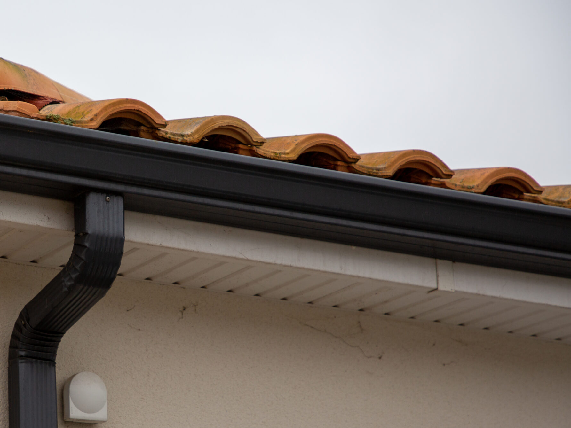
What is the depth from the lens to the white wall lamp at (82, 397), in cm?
591.4
